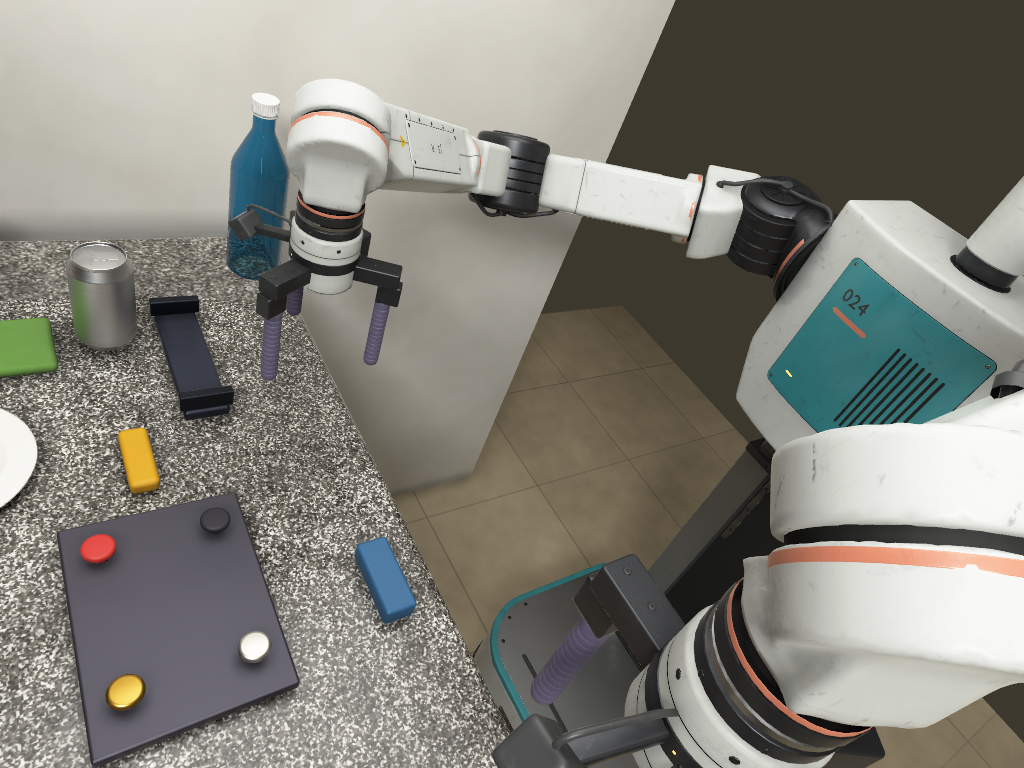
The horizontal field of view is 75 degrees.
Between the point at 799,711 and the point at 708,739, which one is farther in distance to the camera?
the point at 708,739

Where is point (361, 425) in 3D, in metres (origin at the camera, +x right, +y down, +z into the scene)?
(-0.365, 0.101, 1.620)

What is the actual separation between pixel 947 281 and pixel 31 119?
3.583 ft

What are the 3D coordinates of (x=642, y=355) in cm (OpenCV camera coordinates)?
(56.0, -12.2, 286.4)

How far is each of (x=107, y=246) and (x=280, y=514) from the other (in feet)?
1.219

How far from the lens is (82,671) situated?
21.54 inches

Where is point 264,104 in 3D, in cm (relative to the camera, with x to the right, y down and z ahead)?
(-31.0, -35.0, 83.7)

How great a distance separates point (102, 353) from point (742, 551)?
1.051 meters

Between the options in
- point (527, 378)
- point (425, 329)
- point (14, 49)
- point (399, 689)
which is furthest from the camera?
point (527, 378)

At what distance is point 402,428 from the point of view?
1.714 meters

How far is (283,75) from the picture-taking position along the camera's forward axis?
956mm

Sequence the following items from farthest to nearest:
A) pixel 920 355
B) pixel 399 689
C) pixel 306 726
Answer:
pixel 920 355, pixel 399 689, pixel 306 726

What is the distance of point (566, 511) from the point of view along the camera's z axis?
82.31 inches

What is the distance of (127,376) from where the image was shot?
2.600ft

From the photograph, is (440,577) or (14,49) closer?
(14,49)

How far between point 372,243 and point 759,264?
69.5cm

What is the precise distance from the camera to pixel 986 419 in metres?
0.196

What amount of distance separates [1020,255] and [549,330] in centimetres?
212.7

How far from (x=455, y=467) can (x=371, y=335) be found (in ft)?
4.221

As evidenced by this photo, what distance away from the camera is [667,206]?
2.946 ft

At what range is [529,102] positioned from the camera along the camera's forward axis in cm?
120.0

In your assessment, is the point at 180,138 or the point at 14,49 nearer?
the point at 14,49

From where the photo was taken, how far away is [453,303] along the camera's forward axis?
1476mm
